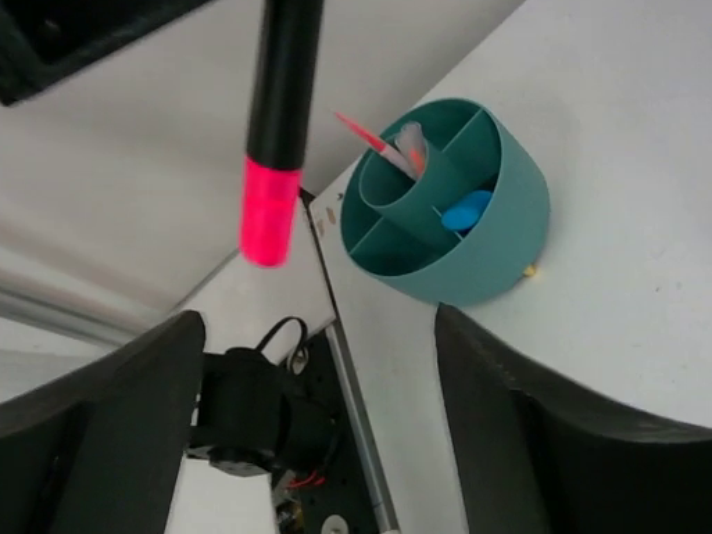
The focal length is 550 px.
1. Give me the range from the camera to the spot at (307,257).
about 616 mm
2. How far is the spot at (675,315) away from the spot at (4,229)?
about 682 mm
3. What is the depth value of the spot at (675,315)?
about 341 mm
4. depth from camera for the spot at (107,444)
about 87 mm
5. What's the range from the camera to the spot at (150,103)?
about 560 mm
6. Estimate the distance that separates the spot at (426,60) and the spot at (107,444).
about 579 mm
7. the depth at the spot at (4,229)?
about 632 mm
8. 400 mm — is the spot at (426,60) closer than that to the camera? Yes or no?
no
